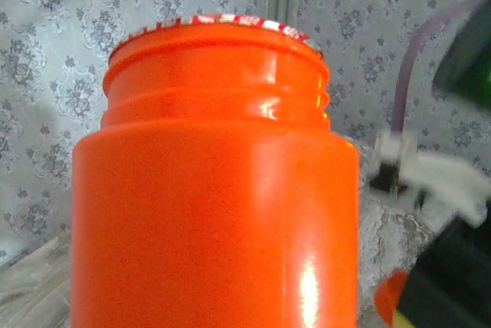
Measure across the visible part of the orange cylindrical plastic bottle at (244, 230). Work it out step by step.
Real size ~ 4.7 cm
Opposite edges: (72, 227), (356, 232)
Apparent size = sqrt((356 - 72)**2 + (232 - 227)**2) = 284 px
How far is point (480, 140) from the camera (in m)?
0.591
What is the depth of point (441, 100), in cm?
59.9
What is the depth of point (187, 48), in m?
0.054
